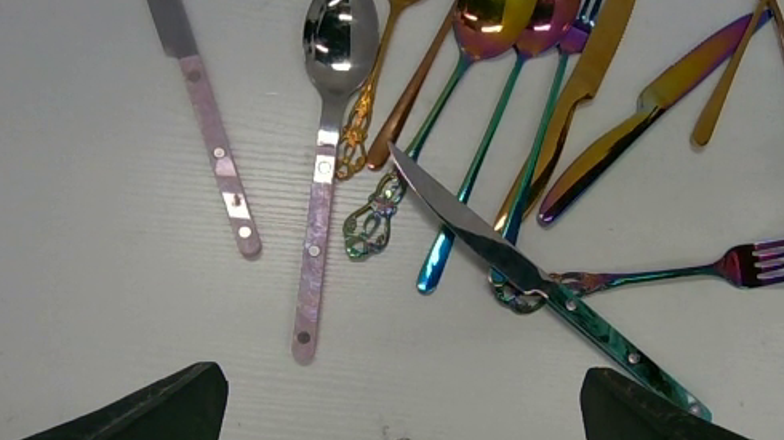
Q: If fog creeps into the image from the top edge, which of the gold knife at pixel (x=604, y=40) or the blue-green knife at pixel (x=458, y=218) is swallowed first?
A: The gold knife
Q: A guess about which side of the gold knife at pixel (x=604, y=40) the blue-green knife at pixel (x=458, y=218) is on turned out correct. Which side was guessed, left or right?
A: Left
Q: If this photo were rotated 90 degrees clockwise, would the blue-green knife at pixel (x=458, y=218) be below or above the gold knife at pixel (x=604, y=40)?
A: Above
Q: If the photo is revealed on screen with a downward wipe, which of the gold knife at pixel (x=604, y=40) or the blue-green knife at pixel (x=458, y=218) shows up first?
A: The gold knife
